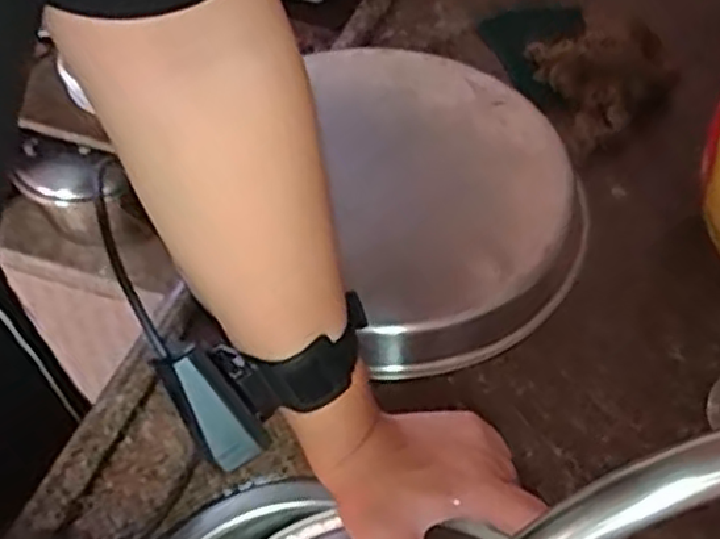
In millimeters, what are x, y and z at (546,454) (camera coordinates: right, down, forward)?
(120, 118, 519)

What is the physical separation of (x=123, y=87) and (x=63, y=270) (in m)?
1.230

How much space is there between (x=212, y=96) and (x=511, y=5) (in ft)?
1.769

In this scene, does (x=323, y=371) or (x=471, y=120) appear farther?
(x=471, y=120)

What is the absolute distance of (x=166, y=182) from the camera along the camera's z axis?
38.4 cm

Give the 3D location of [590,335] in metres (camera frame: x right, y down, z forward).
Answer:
(0.164, 0.047, 0.576)

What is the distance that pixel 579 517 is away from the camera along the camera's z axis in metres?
0.249

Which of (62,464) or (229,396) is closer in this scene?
(229,396)

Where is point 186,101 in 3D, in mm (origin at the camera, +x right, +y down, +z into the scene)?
(-66, -65, 359)

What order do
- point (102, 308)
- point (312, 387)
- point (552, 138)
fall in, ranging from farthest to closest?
point (102, 308) → point (552, 138) → point (312, 387)

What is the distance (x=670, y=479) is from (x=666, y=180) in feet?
1.580

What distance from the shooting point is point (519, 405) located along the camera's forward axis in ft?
1.777

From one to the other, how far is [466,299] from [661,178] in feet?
0.747

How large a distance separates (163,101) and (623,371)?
349 millimetres

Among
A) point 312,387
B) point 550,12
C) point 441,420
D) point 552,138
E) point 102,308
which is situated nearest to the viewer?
point 312,387

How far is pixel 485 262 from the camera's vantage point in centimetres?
57.5

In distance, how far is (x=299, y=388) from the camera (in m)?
0.441

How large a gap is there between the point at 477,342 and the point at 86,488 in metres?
0.265

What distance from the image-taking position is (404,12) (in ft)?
2.633

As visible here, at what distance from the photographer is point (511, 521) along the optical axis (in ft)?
1.487

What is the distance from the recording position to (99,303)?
5.175 ft

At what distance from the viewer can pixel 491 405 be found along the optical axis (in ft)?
1.787

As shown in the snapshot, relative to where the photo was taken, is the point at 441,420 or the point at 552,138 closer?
the point at 441,420
